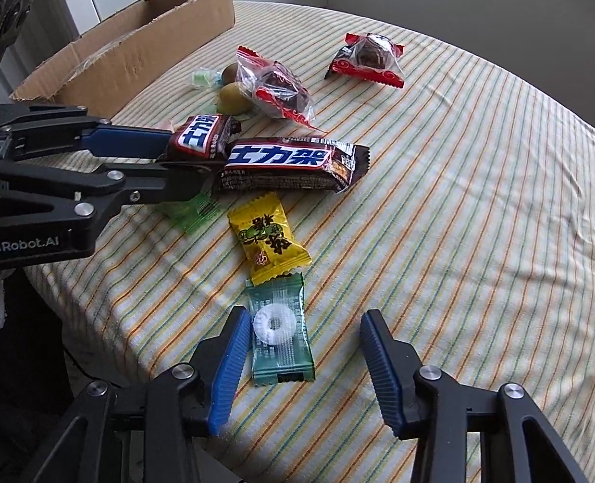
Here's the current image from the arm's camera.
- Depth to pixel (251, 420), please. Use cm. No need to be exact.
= 10
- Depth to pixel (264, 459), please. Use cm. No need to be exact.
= 10
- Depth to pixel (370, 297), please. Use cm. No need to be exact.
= 13
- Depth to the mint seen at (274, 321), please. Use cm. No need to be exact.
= 12
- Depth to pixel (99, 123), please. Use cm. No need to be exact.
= 13
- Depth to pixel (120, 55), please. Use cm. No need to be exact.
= 18
